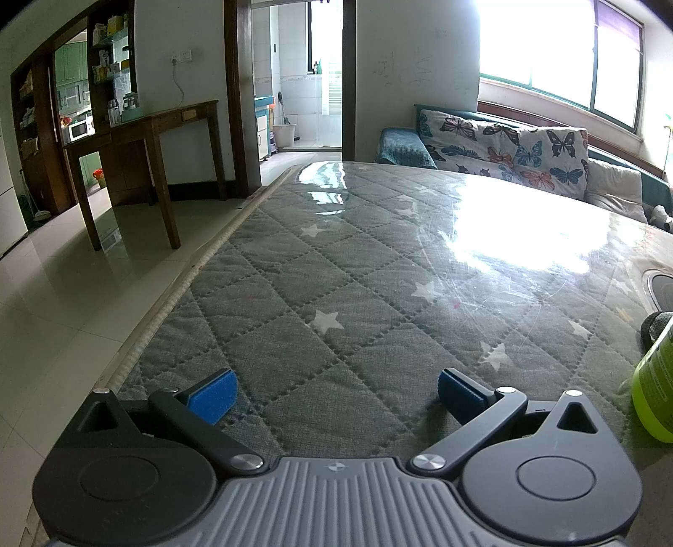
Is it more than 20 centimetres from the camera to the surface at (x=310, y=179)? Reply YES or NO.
YES
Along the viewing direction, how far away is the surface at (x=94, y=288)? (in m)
1.324 metres
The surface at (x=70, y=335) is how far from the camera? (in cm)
105.6 centimetres
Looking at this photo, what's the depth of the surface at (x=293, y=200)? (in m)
0.347 metres
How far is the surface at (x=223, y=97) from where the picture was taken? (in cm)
170.3 centimetres
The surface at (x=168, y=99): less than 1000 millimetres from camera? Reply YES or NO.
NO
